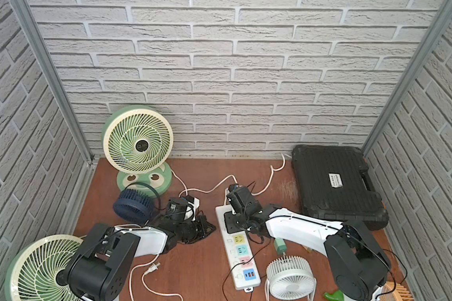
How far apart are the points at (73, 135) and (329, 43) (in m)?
0.980
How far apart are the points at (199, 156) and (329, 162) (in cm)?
53.6
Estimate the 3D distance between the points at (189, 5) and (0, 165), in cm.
67.3
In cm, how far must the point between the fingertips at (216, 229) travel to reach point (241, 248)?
10.2
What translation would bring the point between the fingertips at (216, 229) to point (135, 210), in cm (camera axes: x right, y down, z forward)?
-26.8, -6.4, -1.4
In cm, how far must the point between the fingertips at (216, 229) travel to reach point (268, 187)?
29.7
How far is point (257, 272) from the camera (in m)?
0.883
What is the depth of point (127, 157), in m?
0.947
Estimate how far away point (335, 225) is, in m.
0.561
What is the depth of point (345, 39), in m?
0.887
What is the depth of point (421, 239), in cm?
91.0
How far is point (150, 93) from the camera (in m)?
1.029
